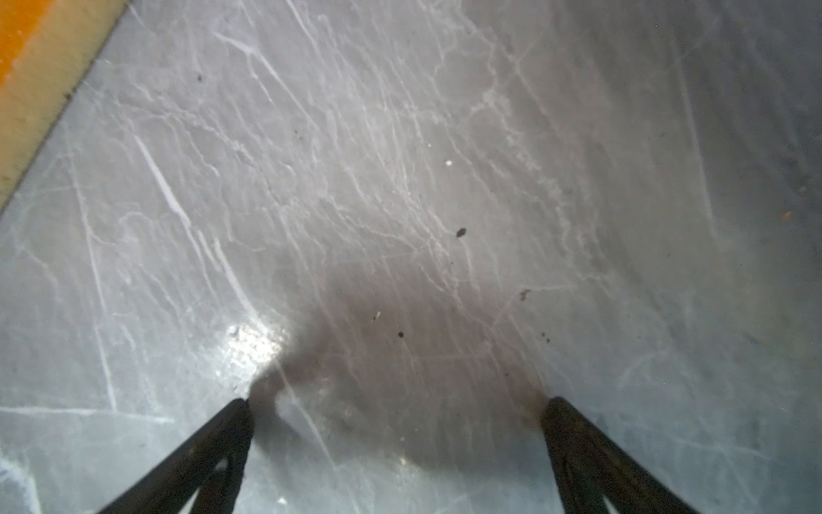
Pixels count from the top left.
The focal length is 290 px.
offset from gripper axis to the orange-topped rectangular foam sponge seen at 69,43 - Left: 10 cm / up: 10 cm
forward gap from the jaw tips along the approach axis to the orange-topped rectangular foam sponge seen at 69,43 - 4 cm
